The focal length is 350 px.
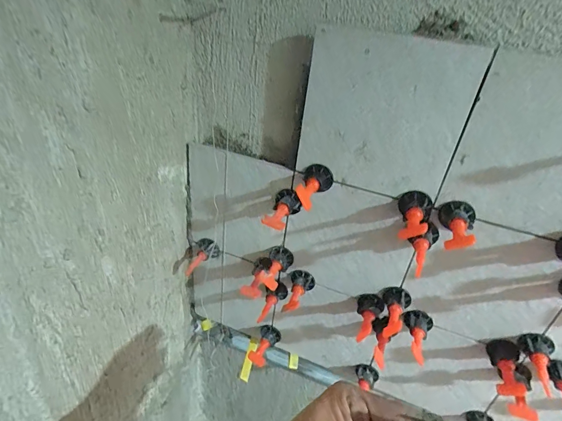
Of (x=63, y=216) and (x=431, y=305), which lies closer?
(x=63, y=216)

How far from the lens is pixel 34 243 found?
0.273 m

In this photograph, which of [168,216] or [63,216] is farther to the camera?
[168,216]

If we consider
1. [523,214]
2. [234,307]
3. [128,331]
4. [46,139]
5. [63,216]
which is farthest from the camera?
[234,307]

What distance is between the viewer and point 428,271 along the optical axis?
0.383 metres

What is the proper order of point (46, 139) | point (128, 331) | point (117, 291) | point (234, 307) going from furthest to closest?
point (234, 307), point (128, 331), point (117, 291), point (46, 139)

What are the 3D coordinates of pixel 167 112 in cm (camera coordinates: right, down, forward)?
(-12.5, -10.7, 38.1)

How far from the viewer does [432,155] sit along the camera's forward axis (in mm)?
327

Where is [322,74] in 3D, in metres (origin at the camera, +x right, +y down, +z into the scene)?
(0.039, -0.129, 0.330)

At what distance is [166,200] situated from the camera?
1.361 feet

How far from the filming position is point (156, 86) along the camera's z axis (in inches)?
13.70

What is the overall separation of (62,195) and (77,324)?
0.136m

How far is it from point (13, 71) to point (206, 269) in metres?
0.346

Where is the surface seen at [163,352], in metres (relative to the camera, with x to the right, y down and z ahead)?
(-0.178, 0.216, 0.530)

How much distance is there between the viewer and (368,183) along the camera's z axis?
0.364 meters

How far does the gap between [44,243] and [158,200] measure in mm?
136

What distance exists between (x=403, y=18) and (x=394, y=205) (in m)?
0.175

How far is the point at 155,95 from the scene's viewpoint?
0.354 m

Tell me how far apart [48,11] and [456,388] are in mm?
574

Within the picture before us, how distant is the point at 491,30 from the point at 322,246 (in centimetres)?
26.6

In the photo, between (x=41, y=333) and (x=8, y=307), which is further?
(x=41, y=333)

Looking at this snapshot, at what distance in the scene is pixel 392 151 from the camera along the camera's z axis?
341 mm

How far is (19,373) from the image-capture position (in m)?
0.291
